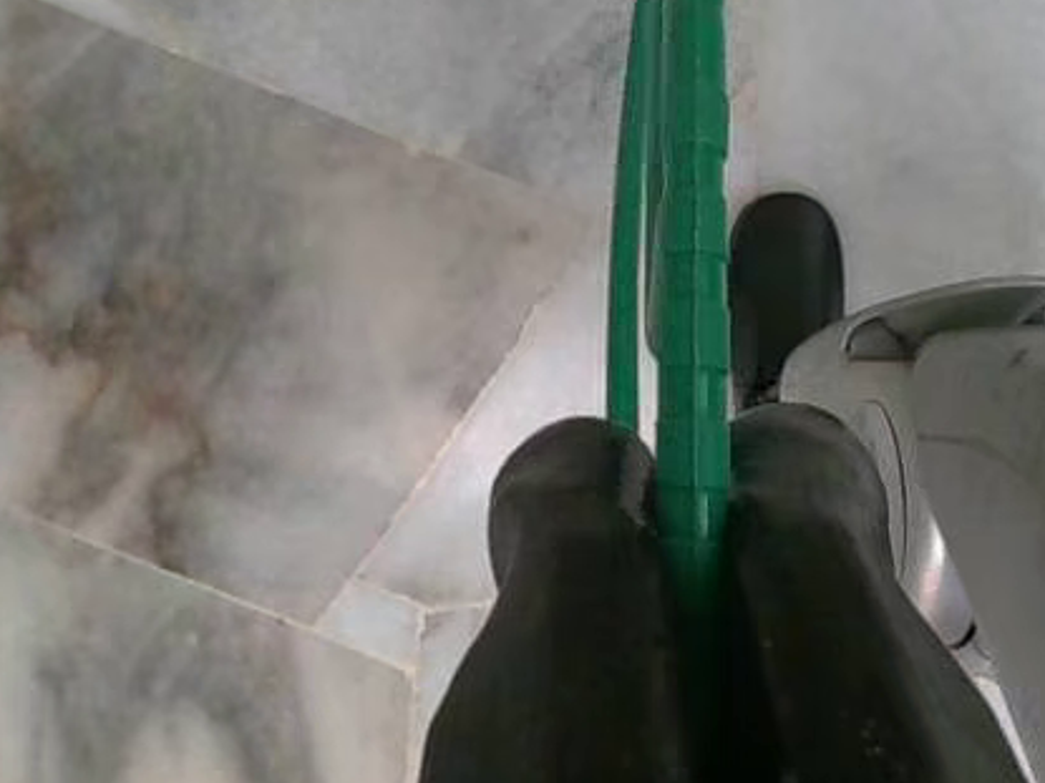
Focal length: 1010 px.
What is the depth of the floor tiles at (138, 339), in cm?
66.8
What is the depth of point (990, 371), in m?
0.218
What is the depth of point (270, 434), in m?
0.651
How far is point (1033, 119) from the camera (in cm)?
57.1
